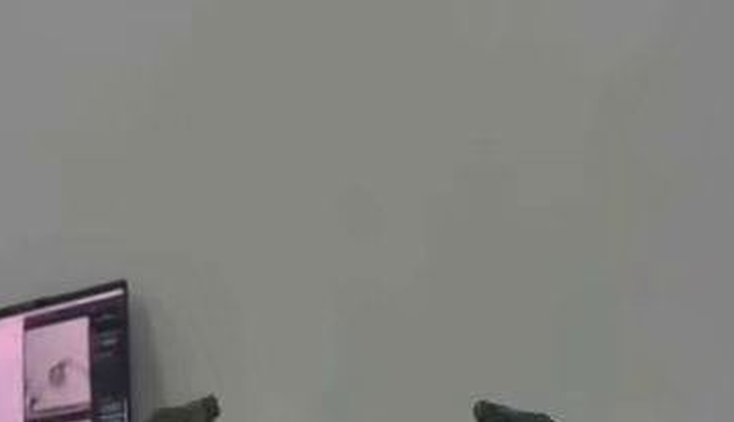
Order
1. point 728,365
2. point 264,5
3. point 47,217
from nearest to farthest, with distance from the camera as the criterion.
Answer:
point 728,365
point 264,5
point 47,217

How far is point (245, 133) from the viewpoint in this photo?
2.761 ft

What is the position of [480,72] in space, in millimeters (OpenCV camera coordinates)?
(123, -152, 758)

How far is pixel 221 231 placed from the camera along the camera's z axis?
841mm

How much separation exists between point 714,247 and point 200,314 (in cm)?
58.4

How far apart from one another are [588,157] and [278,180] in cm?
35.6

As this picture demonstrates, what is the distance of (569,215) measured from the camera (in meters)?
0.72

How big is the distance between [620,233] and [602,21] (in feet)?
0.73

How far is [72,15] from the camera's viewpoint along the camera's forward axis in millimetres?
939

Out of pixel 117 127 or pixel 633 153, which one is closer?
pixel 633 153

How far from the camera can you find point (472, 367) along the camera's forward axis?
73.3 centimetres

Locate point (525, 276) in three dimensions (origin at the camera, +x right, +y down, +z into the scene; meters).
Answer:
(0.167, 0.070, 0.725)

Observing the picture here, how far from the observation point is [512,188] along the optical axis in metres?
0.74

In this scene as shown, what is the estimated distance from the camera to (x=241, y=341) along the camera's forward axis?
0.82 metres

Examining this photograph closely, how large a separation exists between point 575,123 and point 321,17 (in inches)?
12.83

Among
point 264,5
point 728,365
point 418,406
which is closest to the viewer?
point 728,365

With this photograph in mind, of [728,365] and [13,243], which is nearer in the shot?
[728,365]

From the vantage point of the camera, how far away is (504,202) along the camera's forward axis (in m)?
0.74

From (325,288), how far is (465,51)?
313 mm

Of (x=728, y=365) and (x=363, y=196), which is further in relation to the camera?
(x=363, y=196)

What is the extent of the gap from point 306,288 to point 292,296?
2.1 centimetres

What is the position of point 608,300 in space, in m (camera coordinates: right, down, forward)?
(0.246, 0.092, 0.697)

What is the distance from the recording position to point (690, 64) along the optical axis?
69.3 centimetres
